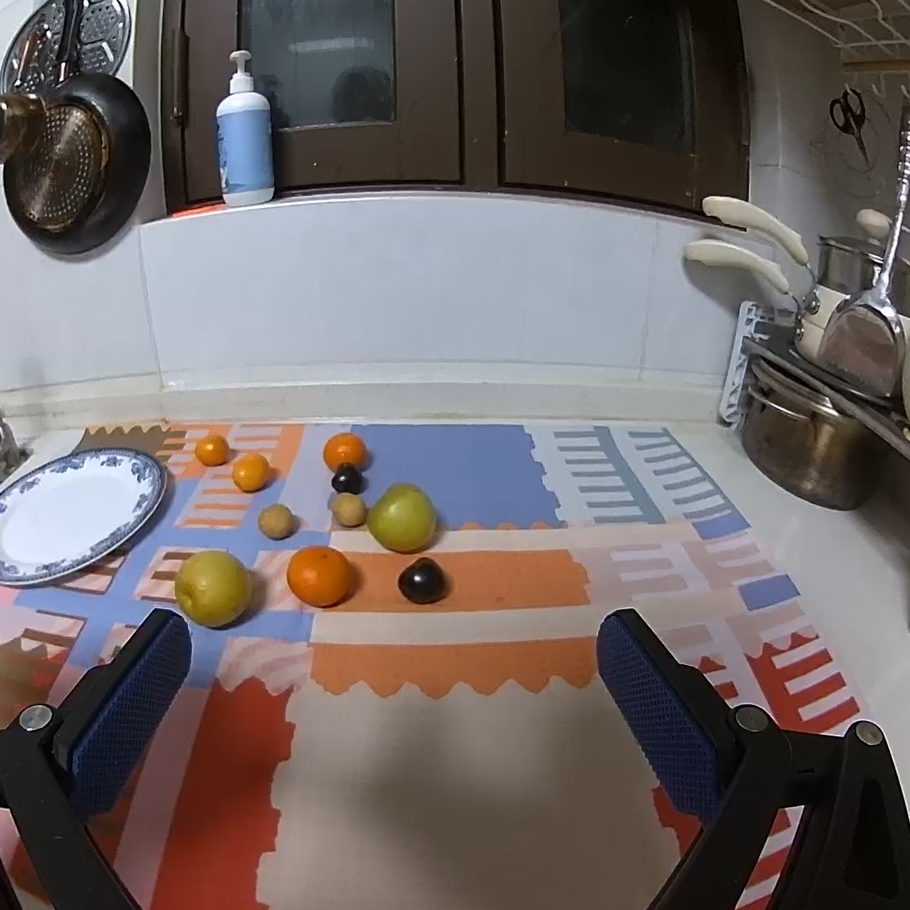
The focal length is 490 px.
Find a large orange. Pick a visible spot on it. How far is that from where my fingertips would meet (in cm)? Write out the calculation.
Where the fingertips would meet: pixel (398, 600), depth ≈ 12.9 cm
Large orange: pixel (322, 577), depth ≈ 29.4 cm
Forward = object depth - fingertip depth = 29.4 - 12.9 = 16.5 cm
Right of the fingertips ≈ -4.6 cm
Down from the fingertips ≈ 3.2 cm
Total distance = √(forward² + right² + down²) = √(16.5² + (-4.6)² + 3.2²) = 17.4 cm
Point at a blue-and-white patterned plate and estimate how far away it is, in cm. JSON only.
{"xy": [64, 515], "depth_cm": 38.6}
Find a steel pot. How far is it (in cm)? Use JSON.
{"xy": [802, 443], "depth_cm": 37.3}
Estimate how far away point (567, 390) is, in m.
0.534
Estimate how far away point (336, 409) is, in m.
0.553
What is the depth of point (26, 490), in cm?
41.5
